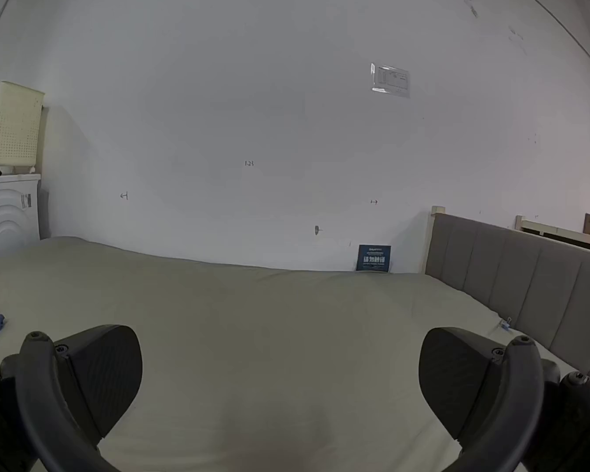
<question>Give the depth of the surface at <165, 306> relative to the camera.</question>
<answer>approx. 65.7cm</answer>
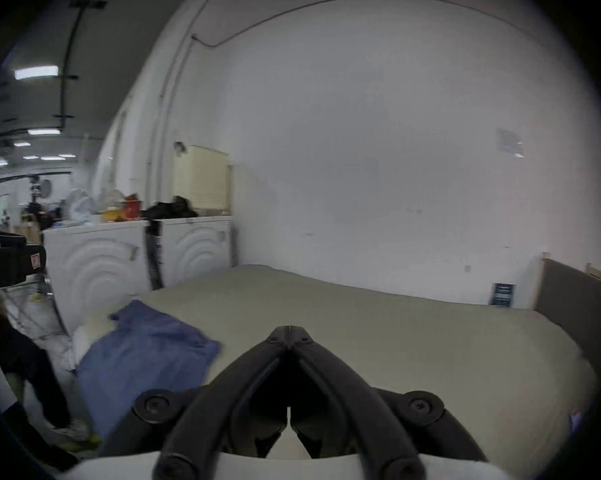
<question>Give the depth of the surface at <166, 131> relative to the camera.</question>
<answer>approx. 138.2cm</answer>
